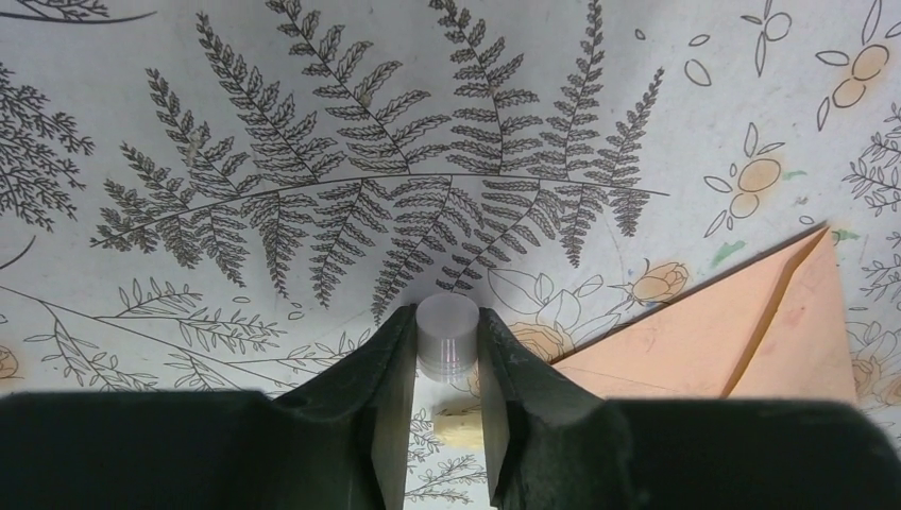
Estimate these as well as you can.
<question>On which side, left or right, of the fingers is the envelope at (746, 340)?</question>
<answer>right</answer>
